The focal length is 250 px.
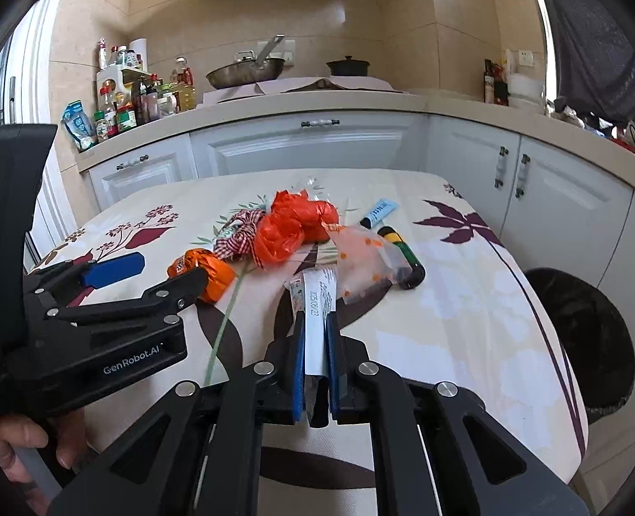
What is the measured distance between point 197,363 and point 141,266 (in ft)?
0.32

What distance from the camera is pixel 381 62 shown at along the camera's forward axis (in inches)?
41.75

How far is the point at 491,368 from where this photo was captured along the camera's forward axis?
0.12 m

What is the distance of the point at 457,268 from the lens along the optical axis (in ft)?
0.68

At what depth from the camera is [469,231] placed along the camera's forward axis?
25.7cm

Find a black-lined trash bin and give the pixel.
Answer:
[579,333]

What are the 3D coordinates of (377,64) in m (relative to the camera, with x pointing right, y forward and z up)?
(0.327, 1.064, 1.063)

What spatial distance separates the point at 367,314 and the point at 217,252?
14.6 cm

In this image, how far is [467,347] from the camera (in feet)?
0.45

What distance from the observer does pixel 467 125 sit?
0.60m

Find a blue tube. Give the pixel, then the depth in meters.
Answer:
[378,212], 0.278 meters

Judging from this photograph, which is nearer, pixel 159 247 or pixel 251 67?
pixel 159 247

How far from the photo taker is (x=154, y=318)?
0.09 m

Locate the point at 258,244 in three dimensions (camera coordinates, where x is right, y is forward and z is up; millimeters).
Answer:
(-48, 202, 11)

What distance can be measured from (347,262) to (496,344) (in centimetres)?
12.5

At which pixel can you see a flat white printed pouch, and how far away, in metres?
(317,296), 0.132 metres

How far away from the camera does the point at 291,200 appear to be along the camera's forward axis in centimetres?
23.4

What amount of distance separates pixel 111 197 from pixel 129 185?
0.09m

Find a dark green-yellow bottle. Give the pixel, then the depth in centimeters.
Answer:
[403, 255], 18.4 centimeters

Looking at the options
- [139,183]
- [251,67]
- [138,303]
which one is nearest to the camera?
[138,303]

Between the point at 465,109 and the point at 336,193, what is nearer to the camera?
the point at 336,193
